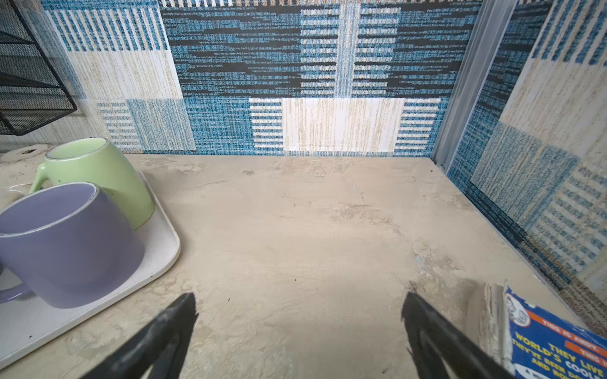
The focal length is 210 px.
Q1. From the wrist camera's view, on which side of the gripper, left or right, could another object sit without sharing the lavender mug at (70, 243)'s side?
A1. right

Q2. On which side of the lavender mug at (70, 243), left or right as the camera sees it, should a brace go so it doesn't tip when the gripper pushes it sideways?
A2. left

